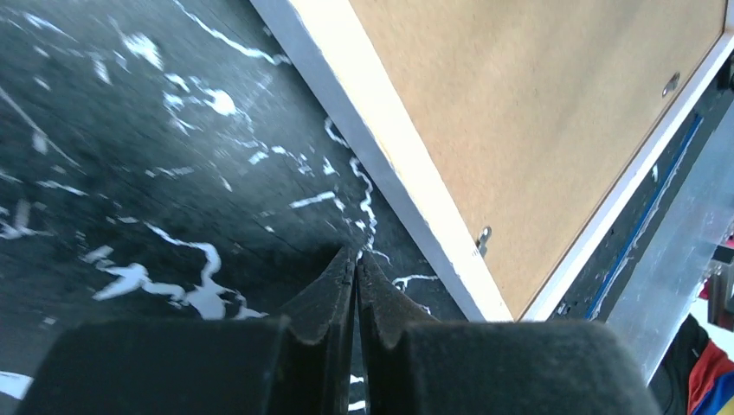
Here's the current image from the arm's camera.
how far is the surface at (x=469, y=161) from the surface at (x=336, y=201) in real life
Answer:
66 mm.
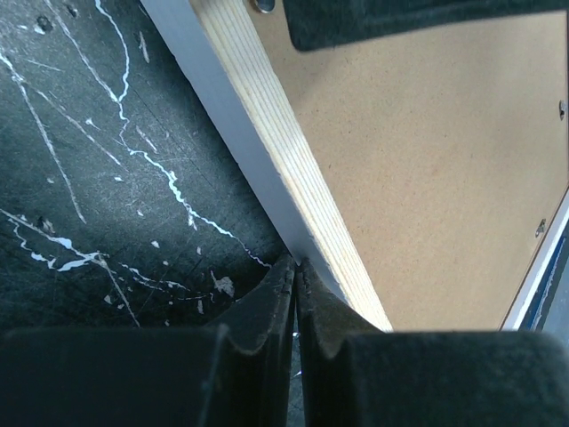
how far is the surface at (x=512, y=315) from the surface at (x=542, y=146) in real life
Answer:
149 mm.
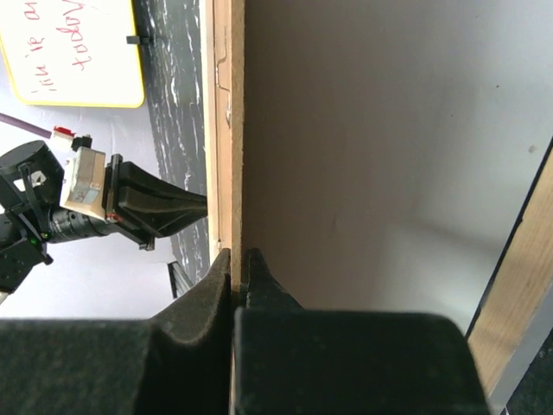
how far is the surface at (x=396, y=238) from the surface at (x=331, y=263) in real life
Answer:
42 mm.
